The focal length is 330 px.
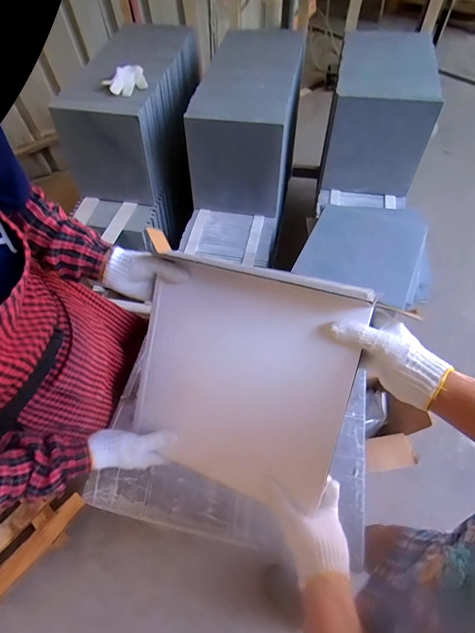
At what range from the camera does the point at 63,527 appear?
100.4cm

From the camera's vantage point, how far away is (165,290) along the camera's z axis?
0.500m

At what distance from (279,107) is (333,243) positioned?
52.3 centimetres

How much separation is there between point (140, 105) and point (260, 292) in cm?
98.3

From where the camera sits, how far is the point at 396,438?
782mm

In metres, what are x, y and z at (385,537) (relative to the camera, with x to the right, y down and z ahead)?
(0.340, 0.507, 0.766)

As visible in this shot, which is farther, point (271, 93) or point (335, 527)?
point (271, 93)

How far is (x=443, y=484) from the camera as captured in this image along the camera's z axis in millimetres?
1117

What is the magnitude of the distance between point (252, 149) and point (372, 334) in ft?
3.021

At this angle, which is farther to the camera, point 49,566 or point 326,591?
point 49,566

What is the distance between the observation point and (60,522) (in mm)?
1005

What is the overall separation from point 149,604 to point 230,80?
1.721 meters

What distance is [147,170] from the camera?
1.204 metres

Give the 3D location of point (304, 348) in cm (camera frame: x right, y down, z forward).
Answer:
(9.4, 4.5, 46.7)

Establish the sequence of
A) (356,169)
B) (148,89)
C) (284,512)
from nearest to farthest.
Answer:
1. (284,512)
2. (148,89)
3. (356,169)

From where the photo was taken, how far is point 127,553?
1.049 meters

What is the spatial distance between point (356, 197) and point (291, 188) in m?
0.582

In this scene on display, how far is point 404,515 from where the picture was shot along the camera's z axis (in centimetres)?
117.6

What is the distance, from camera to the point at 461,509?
1.097m

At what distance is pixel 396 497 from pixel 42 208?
1.356 m

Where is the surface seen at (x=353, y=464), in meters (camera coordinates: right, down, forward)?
(0.215, 0.273, 0.618)

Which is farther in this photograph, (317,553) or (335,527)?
(335,527)

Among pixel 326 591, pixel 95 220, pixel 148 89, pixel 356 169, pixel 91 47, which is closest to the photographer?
pixel 326 591
